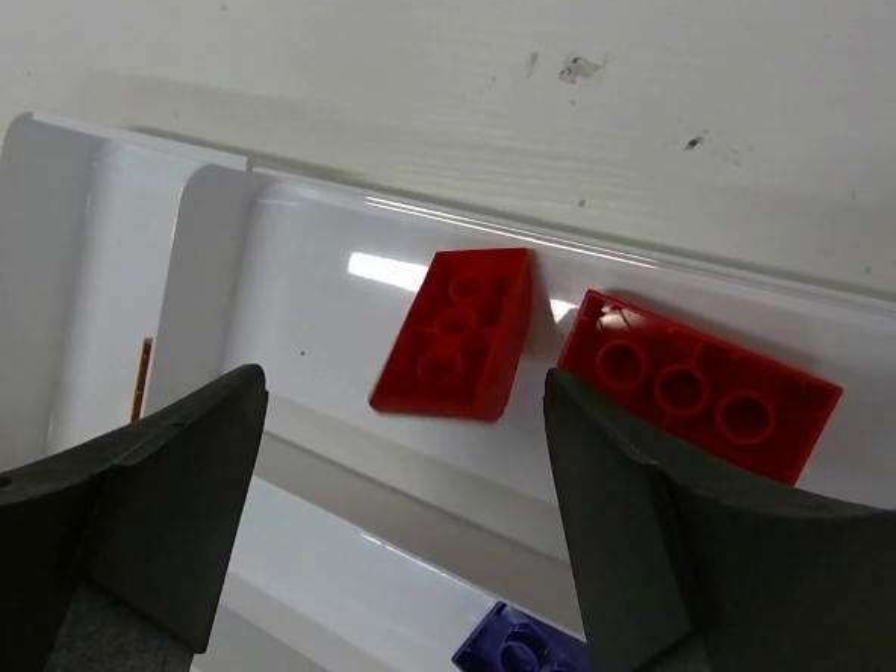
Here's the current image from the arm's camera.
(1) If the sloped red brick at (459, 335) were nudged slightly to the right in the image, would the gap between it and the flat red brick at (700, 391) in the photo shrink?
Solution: yes
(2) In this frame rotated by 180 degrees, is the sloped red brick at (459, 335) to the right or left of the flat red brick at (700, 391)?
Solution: right
